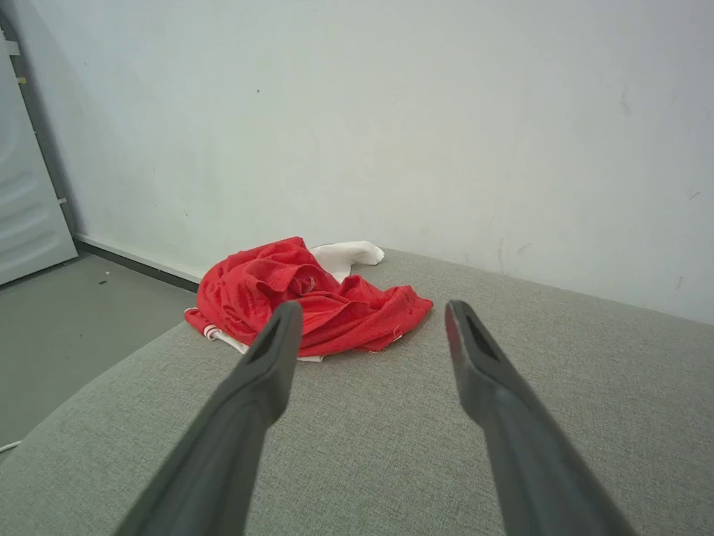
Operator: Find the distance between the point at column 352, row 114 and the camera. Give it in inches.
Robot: 25.7
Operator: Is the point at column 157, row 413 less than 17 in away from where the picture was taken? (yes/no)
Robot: yes
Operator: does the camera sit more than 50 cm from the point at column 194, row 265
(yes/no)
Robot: yes
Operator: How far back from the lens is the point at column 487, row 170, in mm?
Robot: 574
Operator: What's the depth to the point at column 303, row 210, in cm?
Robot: 81.2
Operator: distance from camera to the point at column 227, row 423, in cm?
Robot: 6.9
